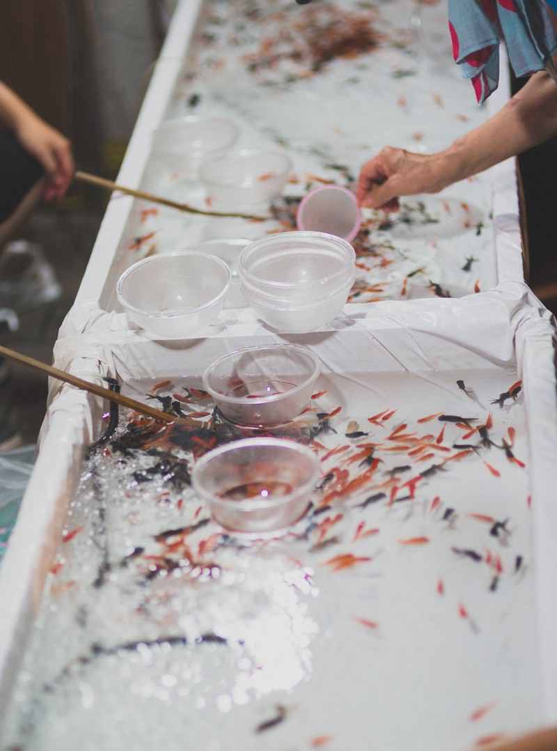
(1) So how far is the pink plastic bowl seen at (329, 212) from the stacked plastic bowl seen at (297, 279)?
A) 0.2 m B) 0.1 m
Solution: A)
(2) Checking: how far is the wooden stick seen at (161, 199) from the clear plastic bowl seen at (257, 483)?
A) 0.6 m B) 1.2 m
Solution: A)
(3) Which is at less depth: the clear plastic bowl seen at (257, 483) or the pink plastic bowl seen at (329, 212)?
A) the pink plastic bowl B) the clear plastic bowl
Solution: B)
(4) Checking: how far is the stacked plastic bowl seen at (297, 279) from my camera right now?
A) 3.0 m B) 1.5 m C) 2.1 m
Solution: B)
